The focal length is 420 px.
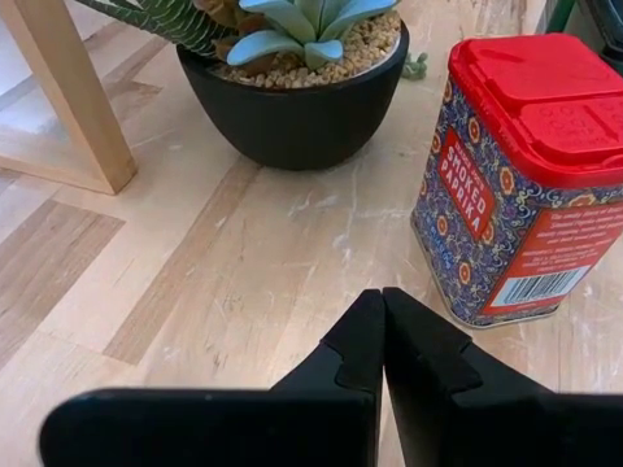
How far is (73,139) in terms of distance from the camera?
0.180 metres

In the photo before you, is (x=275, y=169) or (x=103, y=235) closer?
(x=103, y=235)

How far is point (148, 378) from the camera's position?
148mm

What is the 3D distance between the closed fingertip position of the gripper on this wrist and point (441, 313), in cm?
6.4

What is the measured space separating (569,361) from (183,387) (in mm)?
139

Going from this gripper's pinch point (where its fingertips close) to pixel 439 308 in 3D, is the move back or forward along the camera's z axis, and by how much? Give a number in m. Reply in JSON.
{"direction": "forward", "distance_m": 0.053}

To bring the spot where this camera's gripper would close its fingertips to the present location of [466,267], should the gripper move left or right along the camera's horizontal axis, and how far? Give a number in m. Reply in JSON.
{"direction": "right", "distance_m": 0.038}

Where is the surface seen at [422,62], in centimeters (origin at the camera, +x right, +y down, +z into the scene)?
(7.2, -11.0, 26.7)

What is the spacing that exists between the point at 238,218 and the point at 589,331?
5.95 inches

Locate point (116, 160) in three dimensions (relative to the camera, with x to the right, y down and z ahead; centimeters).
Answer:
(-8.9, -3.3, 19.5)

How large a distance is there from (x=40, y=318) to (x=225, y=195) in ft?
0.290

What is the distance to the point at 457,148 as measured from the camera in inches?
5.36

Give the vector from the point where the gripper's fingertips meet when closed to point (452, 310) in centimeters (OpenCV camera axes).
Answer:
(3.8, 0.9, 4.9)

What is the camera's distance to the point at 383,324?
0.271ft

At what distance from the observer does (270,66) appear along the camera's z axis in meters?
0.159

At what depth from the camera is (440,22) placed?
315mm

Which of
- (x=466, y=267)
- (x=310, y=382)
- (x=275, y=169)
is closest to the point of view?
(x=310, y=382)

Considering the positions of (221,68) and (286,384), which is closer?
(286,384)

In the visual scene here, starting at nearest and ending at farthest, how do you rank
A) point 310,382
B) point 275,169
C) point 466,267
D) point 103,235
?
point 310,382
point 466,267
point 103,235
point 275,169

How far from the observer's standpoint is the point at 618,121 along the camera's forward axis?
0.335 feet

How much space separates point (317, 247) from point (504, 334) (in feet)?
0.267

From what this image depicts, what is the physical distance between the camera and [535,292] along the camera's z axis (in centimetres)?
13.7

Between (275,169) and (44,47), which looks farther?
(275,169)

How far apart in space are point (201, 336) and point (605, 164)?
5.41 inches

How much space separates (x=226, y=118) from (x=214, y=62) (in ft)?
0.071

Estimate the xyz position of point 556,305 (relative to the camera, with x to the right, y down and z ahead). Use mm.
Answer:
(90, 26, 149)

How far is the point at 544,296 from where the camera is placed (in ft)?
0.462
